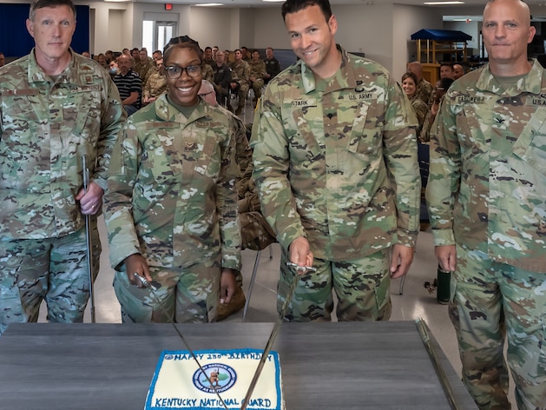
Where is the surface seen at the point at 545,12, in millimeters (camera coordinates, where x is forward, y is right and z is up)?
(22189, 8658, 6106)

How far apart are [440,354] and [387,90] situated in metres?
1.04

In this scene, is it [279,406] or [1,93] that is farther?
[1,93]

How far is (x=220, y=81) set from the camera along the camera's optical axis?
1515 cm

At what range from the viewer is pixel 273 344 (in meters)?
1.70

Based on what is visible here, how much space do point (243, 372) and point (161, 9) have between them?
23.6m

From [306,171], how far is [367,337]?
807mm

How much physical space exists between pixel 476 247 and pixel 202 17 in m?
24.2

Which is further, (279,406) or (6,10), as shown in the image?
(6,10)

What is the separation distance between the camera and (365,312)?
7.97 feet

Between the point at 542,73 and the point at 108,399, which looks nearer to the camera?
the point at 108,399

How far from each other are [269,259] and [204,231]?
3.10m

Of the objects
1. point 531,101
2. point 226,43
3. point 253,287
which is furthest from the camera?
point 226,43

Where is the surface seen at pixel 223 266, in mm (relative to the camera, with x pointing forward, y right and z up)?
(2499, -177, -219)

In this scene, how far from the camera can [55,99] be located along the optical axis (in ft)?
8.66

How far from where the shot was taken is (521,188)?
221cm

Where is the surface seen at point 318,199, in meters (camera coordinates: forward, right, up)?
(2.41, 0.16, 0.02)

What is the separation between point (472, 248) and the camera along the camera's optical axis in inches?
92.1

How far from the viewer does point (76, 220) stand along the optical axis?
2690mm

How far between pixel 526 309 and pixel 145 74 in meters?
15.0

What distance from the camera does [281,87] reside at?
242 centimetres

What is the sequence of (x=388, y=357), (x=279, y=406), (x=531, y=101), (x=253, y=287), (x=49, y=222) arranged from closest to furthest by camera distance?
(x=279, y=406)
(x=388, y=357)
(x=531, y=101)
(x=49, y=222)
(x=253, y=287)

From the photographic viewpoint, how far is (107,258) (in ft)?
17.8
